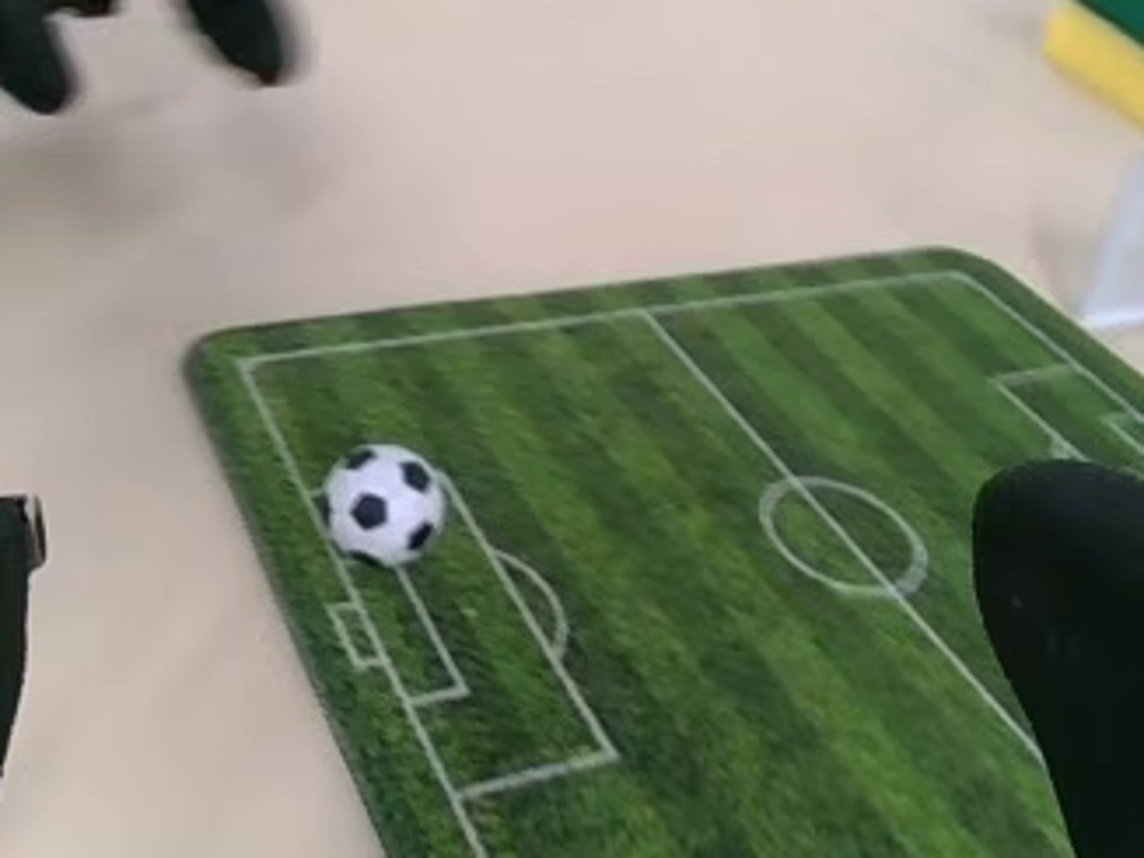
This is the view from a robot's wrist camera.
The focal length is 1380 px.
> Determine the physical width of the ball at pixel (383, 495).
2.3 centimetres
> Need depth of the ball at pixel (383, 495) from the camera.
25.6 centimetres
